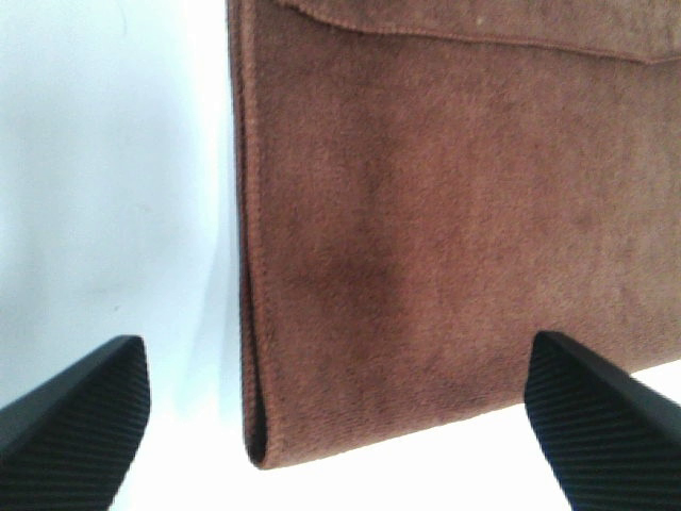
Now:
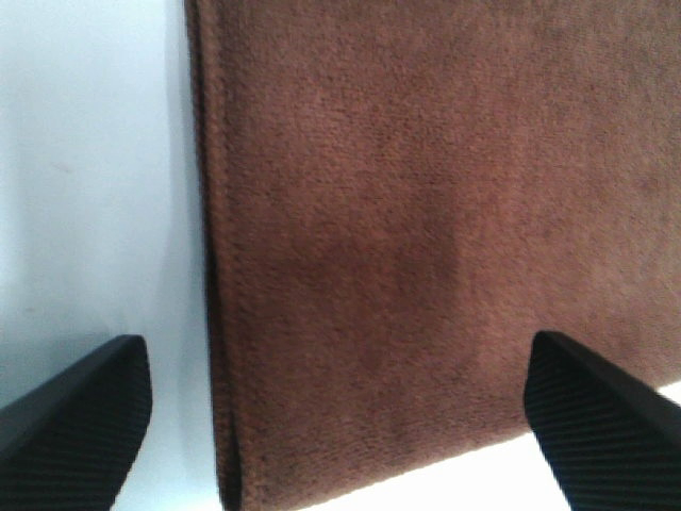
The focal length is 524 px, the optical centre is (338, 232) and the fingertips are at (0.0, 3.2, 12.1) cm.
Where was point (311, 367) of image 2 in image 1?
[316, 355]
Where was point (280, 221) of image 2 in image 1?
[296, 247]
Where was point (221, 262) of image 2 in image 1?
[254, 276]
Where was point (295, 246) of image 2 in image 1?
[306, 265]
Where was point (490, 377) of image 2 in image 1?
[452, 369]
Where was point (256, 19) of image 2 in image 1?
[283, 102]
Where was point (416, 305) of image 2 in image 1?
[396, 311]
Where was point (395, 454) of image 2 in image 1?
[378, 423]
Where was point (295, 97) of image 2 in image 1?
[309, 156]
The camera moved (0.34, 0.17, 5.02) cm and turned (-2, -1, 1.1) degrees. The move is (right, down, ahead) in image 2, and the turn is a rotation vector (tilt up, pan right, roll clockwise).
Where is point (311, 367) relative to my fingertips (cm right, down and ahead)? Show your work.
In image 1: (316, 355)
Lens distortion: small
Without the rotation = (316, 355) rotated by (2, 1, -1.1) degrees = (327, 336)
Disparity in y = 336 − 367 = -31 px
Pixels from centre = 336 − 232 = 104 px
Depth = (focal length × move down − pixels from centre × move ahead) / disparity = (524 × 0.17 − 104 × 5.02) / (-31) = (89.08 − 522.08) / (-31) = -433 / (-31) = 14.0 cm
Right of the camera = (x − centre x) × depth / focal length = (311 − 338) × 14.0 / 524 = -0.7 cm
Down from the camera = (y − centre y) × depth / focal length = (367 − 232) × 14.0 / 524 = 3.6 cm
From the fingertips = (right, down, depth) − fingertips = (-0.7, 3.6, 14.0) − (0.0, 3.2, 12.1) = (-0.7, 0.4, 1.9) cm
Between the fingers? no
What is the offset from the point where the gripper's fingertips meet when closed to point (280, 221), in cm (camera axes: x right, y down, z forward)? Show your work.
In image 1: (296, 247)
Lens distortion: small
Without the rotation = (296, 247) rotated by (2, 1, -1.1) degrees = (305, 229)
Disparity in x = 305 − 280 = 25 px
Pixels from centre = 305 − 338 = -33 px
Depth = (focal length × move right − pixels from centre × move ahead) / disparity = (524 × 0.34 − (-33) × 5.02) / 25 = (178.16 − (-165.66)) / 25 = 343.82 / 25 = 13.8 cm
Right of the camera = (x − centre x) × depth / focal length = (280 − 338) × 13.8 / 524 = -1.5 cm
Down from the camera = (y − centre y) × depth / focal length = (221 − 232) × 13.8 / 524 = -0.3 cm
From the fingertips = (right, down, depth) − fingertips = (-1.5, -0.3, 13.8) − (0.0, 3.2, 12.1) = (-1.5, -3.5, 1.7) cm
Between the fingers? no
